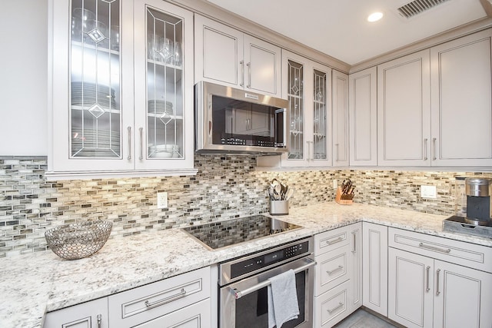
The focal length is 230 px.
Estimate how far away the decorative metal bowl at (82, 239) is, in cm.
118.2
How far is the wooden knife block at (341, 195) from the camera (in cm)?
268.4
